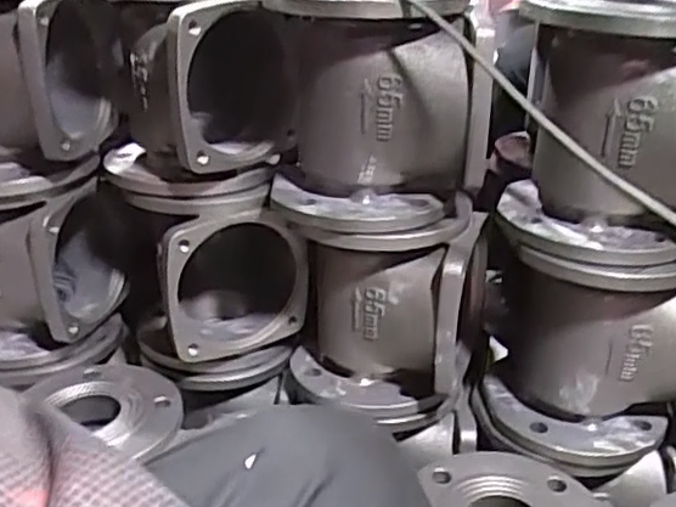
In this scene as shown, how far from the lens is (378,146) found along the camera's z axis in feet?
2.181

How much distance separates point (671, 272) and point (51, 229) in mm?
575

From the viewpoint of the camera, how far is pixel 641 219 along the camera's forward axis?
62.8 centimetres

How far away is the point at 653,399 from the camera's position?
0.689 meters

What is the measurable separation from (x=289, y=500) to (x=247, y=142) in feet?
1.673

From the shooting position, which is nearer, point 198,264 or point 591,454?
point 591,454

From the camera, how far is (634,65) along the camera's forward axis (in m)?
0.578

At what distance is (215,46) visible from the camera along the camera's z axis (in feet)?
2.363

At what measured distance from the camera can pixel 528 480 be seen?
27.00 inches

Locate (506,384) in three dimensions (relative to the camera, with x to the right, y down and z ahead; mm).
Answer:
(167, 130, 757)

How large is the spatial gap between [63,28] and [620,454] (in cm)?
66.8

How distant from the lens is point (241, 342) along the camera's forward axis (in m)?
0.818

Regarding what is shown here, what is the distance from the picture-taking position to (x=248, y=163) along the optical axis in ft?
2.480

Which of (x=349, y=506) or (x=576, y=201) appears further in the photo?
(x=576, y=201)

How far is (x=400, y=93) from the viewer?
631mm

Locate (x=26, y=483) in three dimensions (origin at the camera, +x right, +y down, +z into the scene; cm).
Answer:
(-9.9, 7.3, 25.0)

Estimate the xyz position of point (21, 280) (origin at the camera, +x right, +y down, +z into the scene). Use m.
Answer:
(-0.325, 0.028, 0.810)

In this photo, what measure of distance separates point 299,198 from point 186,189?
11.4cm

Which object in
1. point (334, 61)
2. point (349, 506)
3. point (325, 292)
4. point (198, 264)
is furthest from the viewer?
point (198, 264)

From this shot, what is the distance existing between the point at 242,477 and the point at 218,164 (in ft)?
1.479

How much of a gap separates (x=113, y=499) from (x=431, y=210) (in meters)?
0.499

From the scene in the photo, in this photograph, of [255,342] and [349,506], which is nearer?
[349,506]

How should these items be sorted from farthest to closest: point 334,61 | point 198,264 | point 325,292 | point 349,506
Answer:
1. point 198,264
2. point 325,292
3. point 334,61
4. point 349,506
